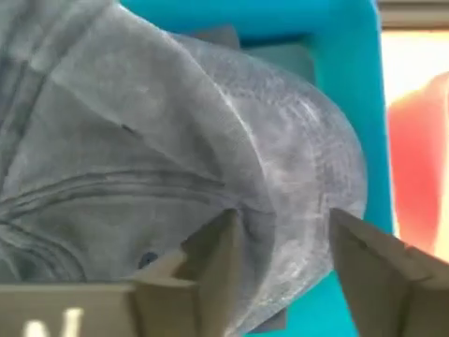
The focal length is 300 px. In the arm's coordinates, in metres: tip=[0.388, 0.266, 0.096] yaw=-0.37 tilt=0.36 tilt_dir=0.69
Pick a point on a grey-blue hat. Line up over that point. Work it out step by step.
Grey-blue hat: pixel (142, 140)
Going straight down, the gripper lands at: (284, 224)
Offset right in the picture ≈ -0.051 m
Offset up in the picture ≈ 0.030 m
Picture right, in the arm's axes = (cos(yaw), sin(yaw)) = (cos(-0.37), sin(-0.37)) = (0.932, -0.362)
Picture up, in the arm's axes = (-sin(yaw), cos(yaw)) = (0.362, 0.932)
Move = offset right × picture right + offset up × picture up = -0.051 × (0.932, -0.362) + 0.030 × (0.362, 0.932) = (-0.037, 0.046) m
Goal = tip + move = (0.388, 0.266) + (-0.037, 0.046) = (0.351, 0.312) m
Length of the move = √((-0.037)² + 0.046²) = 0.059 m
Lined up to begin with (within 0.02 m)? 0.059 ≥ 0.02, so no
